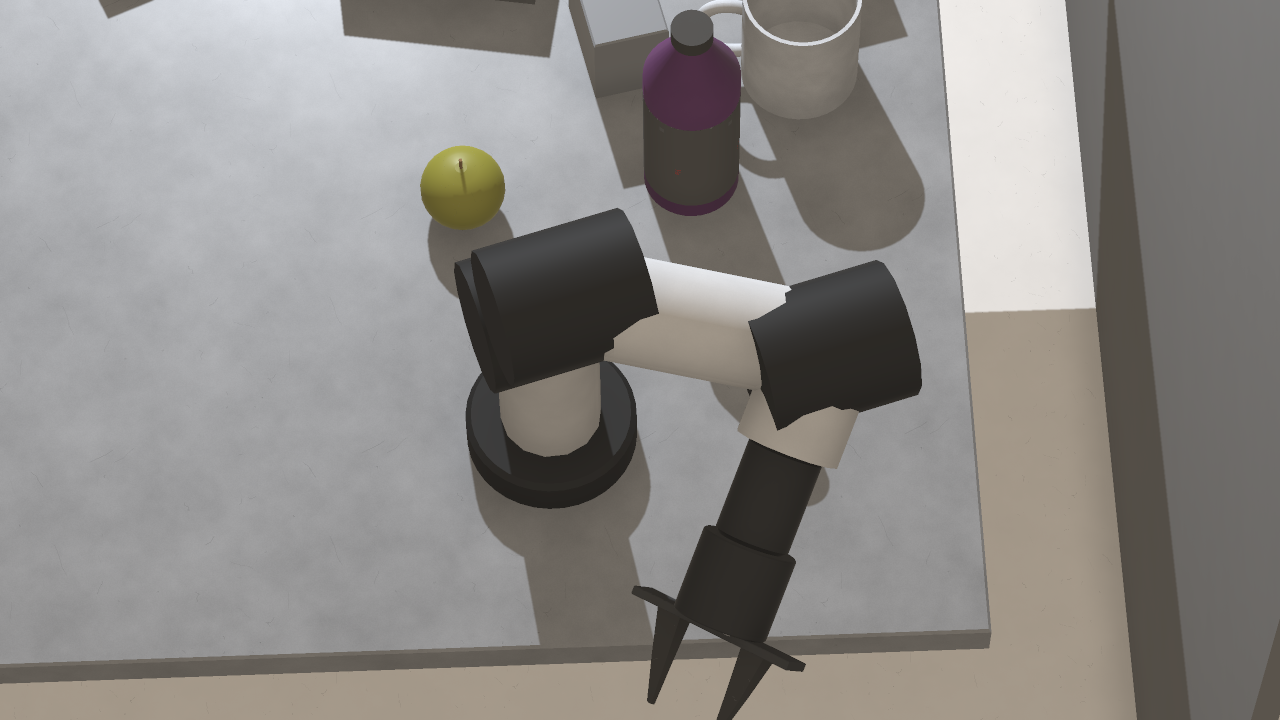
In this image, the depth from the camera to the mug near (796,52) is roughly three hundred ten centimetres.
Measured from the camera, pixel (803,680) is three hundred seventy-nine centimetres away.
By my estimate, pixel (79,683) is three hundred seventy-nine centimetres from the camera.
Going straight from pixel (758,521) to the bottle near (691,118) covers thirty-six centimetres.
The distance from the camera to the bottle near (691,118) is three hundred three centimetres.
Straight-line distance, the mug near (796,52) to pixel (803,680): eighty-five centimetres.
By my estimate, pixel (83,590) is three hundred centimetres from the camera.
